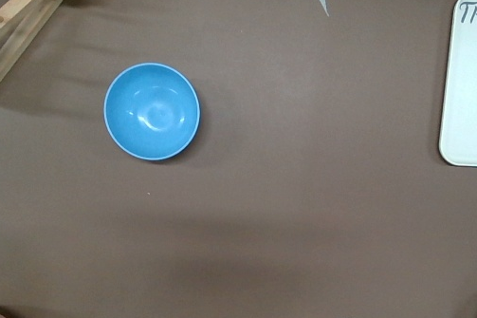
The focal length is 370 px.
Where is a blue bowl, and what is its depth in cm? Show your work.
Position in the image: (151, 102)
Endpoints: (152, 63), (152, 159)
Apparent span = 159 − 63 = 96 px
Physical span ≈ 13.6 cm
Depth = focal length × physical span / apparent span = 370 × 13.6 / 96 = 52.4 cm
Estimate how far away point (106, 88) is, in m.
0.557
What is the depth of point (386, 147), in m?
0.573
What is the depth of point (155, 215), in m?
0.583
